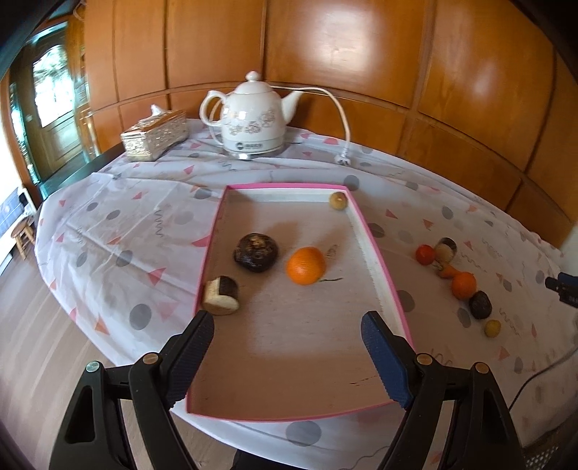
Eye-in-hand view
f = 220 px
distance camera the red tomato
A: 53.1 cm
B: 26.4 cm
B
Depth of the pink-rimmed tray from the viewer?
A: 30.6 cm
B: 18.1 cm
B
